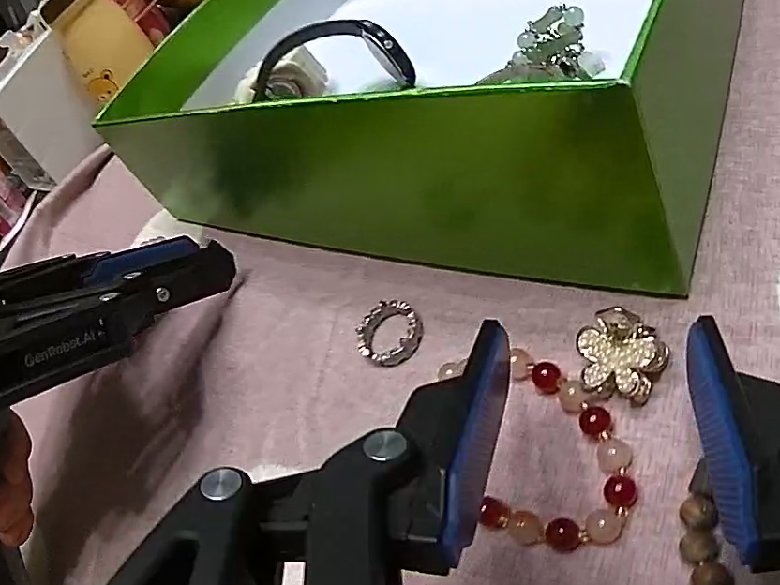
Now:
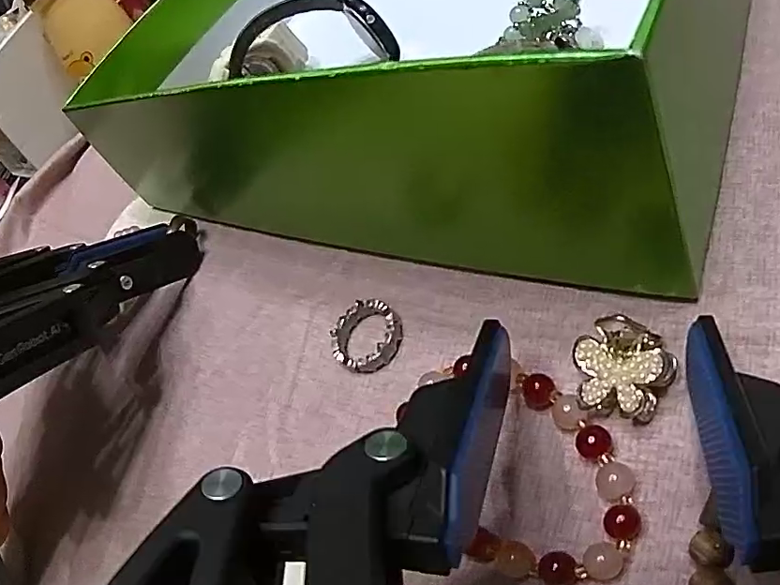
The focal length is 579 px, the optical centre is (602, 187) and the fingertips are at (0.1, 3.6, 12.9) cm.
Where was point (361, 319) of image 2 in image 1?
[384, 318]
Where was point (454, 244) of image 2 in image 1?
[467, 250]
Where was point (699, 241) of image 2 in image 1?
[689, 245]
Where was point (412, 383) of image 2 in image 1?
[426, 376]
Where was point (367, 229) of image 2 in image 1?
[386, 236]
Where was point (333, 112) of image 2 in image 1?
[352, 132]
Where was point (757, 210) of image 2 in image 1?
[742, 217]
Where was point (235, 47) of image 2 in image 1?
[260, 70]
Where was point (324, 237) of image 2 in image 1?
[346, 245]
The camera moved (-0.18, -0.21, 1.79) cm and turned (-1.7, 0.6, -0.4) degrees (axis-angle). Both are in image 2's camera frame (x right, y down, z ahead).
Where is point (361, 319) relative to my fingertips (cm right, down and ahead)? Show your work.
Match in image 1: (384, 318)
Lens distortion: large, but it has little effect on this depth
Without the rotation = (384, 318) rotated by (1.7, -0.6, 0.4) degrees = (378, 299)
Disparity in y = 299 - 319 = -20 px
Pixels from centre = 299 - 187 = 112 px
Depth = (focal length × move down - pixels from centre × move ahead) / disparity = (579 × (-0.21) - 112 × 1.79) / (-20) = (-121.59 - 200.48) / (-20) = -322.07 / (-20) = 16.1 cm
Right of the camera ≈ -7.3 cm
Down from the camera ≈ 4.0 cm
From the fingertips = (right, down, depth) - fingertips = (-7.3, 4.0, 16.1) - (0.1, 3.6, 12.9) = (-7.4, 0.4, 3.2) cm
If I closed now, would that point be between the fingertips? no
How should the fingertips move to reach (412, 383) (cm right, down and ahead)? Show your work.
Match in image 1: (426, 376)
Lens distortion: too large to triangulate
Depth by eye ≈ 13.8 cm
Right of the camera ≈ -4.9 cm
Down from the camera ≈ 5.1 cm
From the fingertips = (right, down, depth) - fingertips = (-4.9, 5.1, 13.8) - (0.1, 3.6, 12.9) = (-5.0, 1.5, 0.9) cm
If I closed now, would that point be between the fingertips? no
